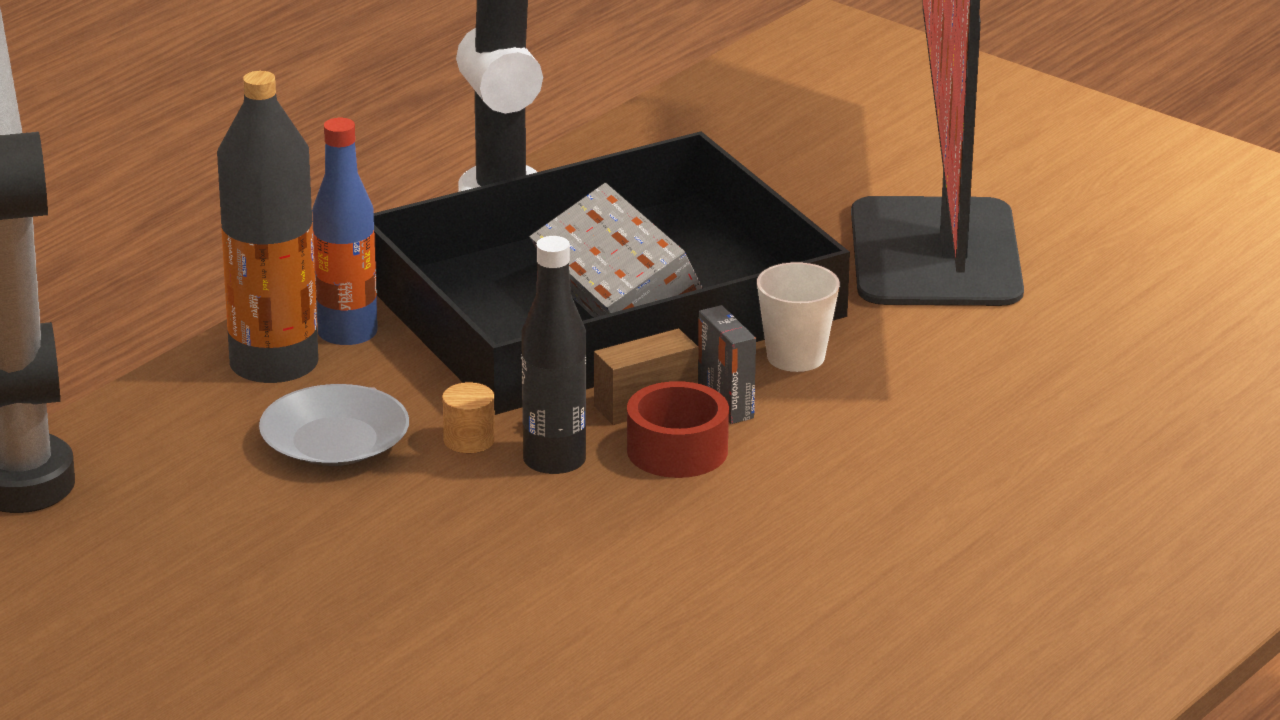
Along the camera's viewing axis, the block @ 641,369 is 3.56 m out.
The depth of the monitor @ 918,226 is 3.91 m.
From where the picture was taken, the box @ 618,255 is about 3.71 m away.
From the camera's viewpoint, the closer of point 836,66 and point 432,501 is point 432,501.
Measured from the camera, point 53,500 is 3.45 m away.
